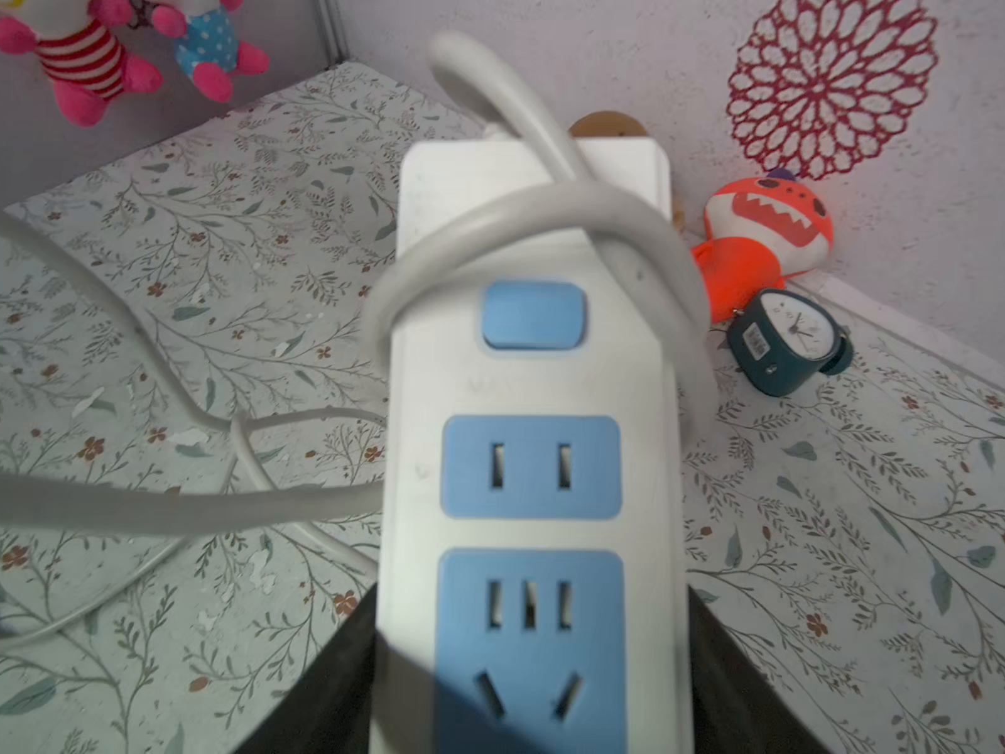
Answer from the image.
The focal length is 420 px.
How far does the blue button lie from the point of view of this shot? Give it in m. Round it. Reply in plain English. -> Roughly 0.08 m.
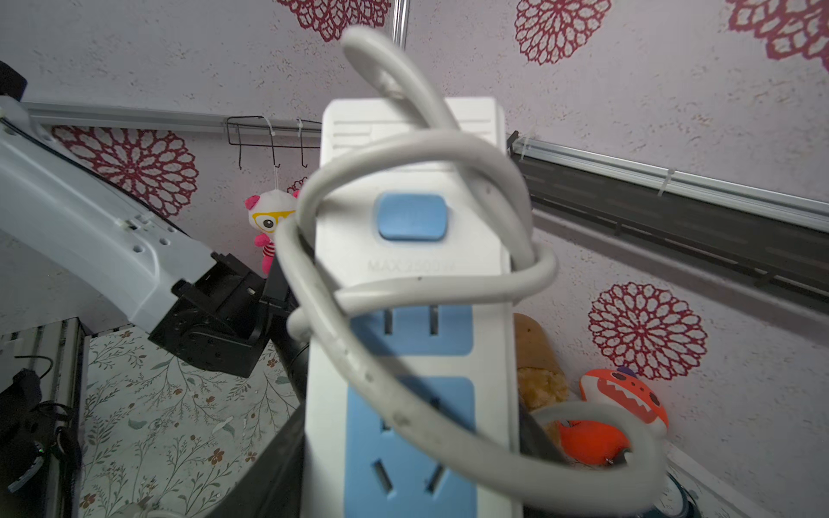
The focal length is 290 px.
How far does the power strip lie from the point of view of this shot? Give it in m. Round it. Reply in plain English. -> Roughly 0.08 m.
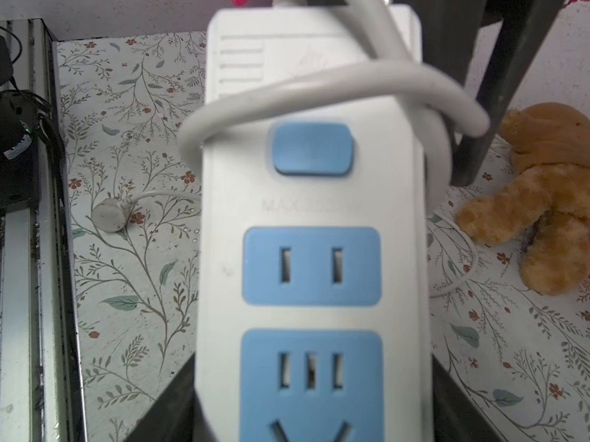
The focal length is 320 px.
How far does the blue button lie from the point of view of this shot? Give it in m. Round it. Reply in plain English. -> Roughly 0.07 m.
